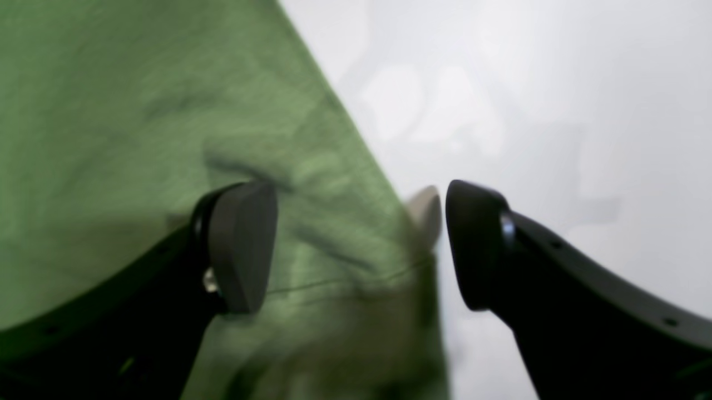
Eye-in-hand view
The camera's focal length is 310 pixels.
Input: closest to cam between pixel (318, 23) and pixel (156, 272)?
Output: pixel (156, 272)
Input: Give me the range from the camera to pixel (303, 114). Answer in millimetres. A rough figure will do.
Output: 116
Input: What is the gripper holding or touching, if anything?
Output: A piece of green fabric.
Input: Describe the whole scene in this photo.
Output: Two dark gripper fingers reach in from the bottom corners over a piece of green cloth with some folds in it. The cloth covers much of the left side and lower middle of the view. The rest is a smooth, pale surface with soft shadows and bright reflections.
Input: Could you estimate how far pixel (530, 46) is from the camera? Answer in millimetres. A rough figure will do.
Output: 111
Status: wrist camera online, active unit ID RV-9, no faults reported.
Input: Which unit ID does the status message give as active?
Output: The active unit ID is RV-9.
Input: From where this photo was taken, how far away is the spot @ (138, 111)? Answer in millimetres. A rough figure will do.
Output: 112
